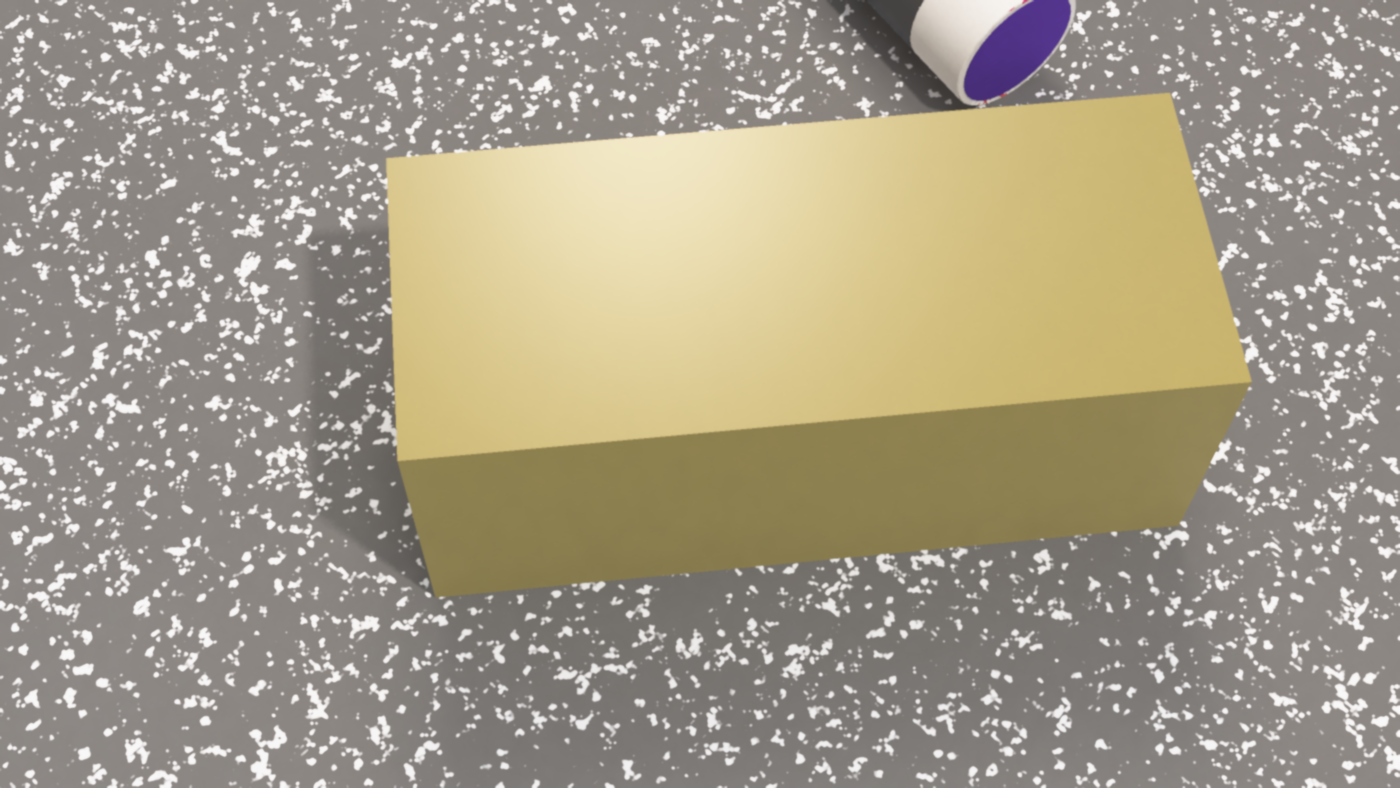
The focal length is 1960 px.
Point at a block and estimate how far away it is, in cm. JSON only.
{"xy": [804, 342], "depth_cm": 27.1}
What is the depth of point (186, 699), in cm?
29.3
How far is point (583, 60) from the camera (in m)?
0.35
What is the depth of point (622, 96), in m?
0.35
